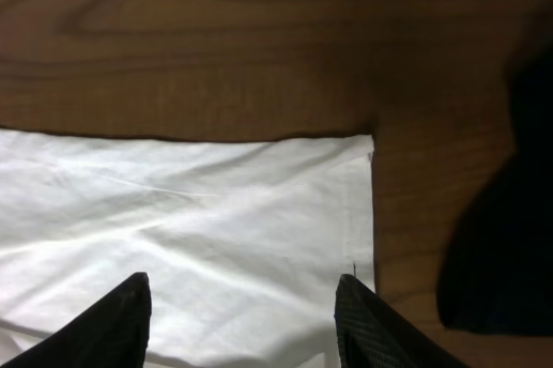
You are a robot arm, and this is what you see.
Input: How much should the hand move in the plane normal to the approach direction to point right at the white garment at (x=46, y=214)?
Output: The in-plane displacement from the gripper axis to the white garment at (x=46, y=214) amounts to 168 millimeters to the left and 82 millimeters down.
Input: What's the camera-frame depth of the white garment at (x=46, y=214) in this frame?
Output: Relative to the camera, the white garment sits at a depth of 292 millimeters.
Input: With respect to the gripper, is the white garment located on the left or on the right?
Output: The white garment is positioned to the gripper's left.
